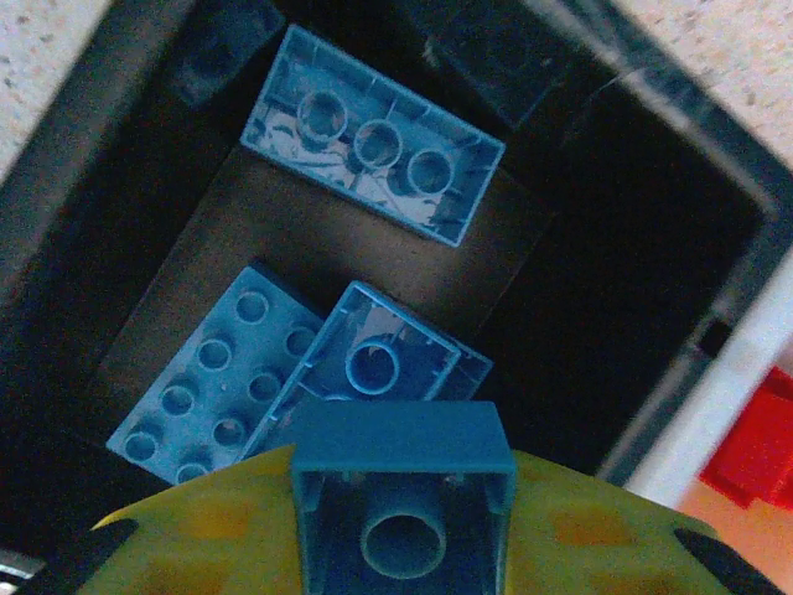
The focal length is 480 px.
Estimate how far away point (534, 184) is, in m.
0.150
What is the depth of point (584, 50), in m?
0.082
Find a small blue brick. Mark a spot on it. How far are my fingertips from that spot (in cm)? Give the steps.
Where the fingertips would meet: at (403, 474), depth ≈ 9.3 cm
Small blue brick: at (188, 428), depth ≈ 13.2 cm
Ahead = object depth - fingertip depth = 13.2 - 9.3 = 3.9 cm
Right of the fingertips ≈ -5.8 cm
Down from the fingertips ≈ 0.2 cm
Straight-line distance = sqrt(ahead^2 + right^2 + down^2) = sqrt(3.9^2 + (-5.8)^2 + 0.2^2) = 7.0 cm
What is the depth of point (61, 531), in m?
0.125
